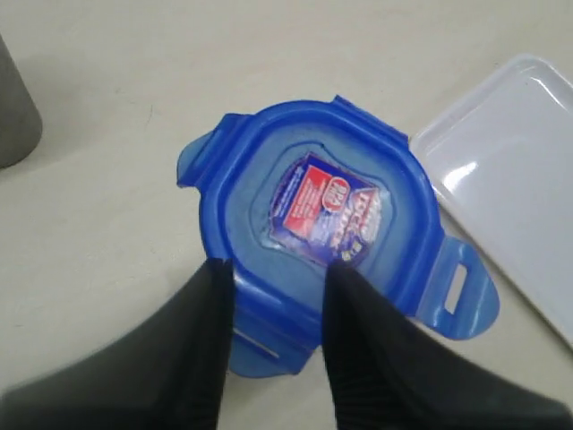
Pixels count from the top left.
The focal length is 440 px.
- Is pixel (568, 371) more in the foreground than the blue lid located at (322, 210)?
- no
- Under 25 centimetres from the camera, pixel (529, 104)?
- no
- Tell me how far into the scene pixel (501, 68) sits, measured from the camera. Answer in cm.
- approximately 43.0 centimetres
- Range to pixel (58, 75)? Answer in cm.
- approximately 35.9 centimetres
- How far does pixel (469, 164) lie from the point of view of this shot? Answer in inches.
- approximately 15.2 inches
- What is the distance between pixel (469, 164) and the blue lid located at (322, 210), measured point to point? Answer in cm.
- approximately 28.0 centimetres
